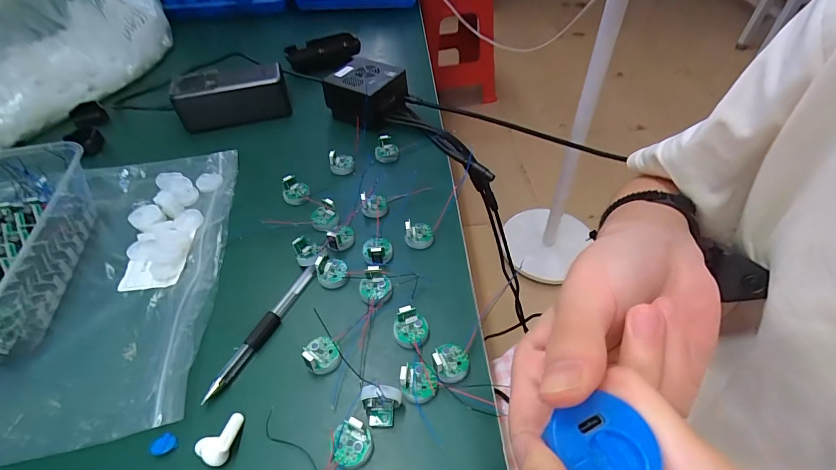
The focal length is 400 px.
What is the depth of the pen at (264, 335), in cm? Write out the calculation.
Edge pixels: (314, 266), (204, 404)
Actual size across the view ~ 13.4 cm
Apparent size = sqrt((314 - 204)**2 + (404 - 266)**2) = 176 px
Distance = focal length * actual size / apparent size = 400 * 13.4 / 176 = 30.5 cm
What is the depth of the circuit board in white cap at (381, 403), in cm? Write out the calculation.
Edge pixels: (381, 384), (381, 428)
Actual size across the view ~ 2.8 cm
Apparent size = 428 - 384 = 44 px
Distance = focal length * actual size / apparent size = 400 * 2.8 / 44 = 25.5 cm
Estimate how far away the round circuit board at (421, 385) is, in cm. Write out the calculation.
Edge pixels: (418, 361), (418, 404)
Actual size across the view ~ 2.9 cm
Apparent size = 404 - 361 = 43 px
Distance = focal length * actual size / apparent size = 400 * 2.9 / 43 = 27.0 cm
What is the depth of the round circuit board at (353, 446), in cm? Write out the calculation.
Edge pixels: (353, 416), (353, 469)
Actual size across the view ~ 3.3 cm
Apparent size = 469 - 416 = 53 px
Distance = focal length * actual size / apparent size = 400 * 3.3 / 53 = 24.9 cm
